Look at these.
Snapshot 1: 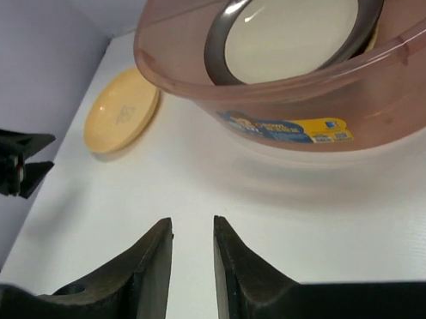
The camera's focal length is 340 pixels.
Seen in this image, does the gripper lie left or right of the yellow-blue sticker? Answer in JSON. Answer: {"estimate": "left"}
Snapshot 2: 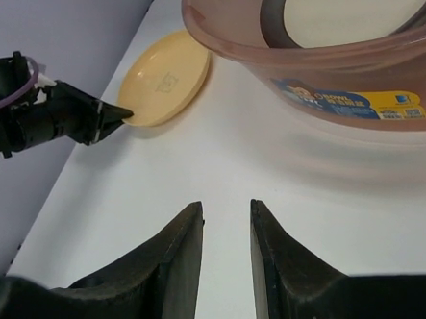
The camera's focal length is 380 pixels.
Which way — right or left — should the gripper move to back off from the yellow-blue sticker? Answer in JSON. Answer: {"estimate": "left"}
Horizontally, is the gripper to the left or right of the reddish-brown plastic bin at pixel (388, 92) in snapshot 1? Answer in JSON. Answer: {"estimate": "left"}
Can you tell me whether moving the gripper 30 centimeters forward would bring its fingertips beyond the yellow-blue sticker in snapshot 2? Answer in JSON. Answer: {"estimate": true}
